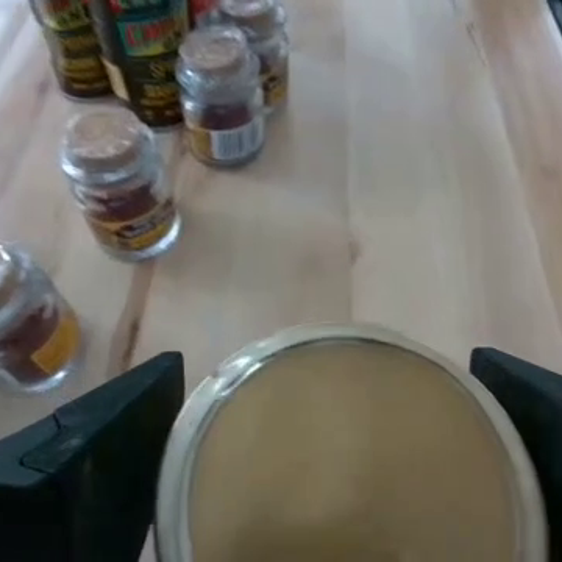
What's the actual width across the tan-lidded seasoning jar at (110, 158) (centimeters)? 3.8 centimeters
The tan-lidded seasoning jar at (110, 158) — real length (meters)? 0.065 meters
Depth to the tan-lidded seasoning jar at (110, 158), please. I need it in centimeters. 19.3 centimeters
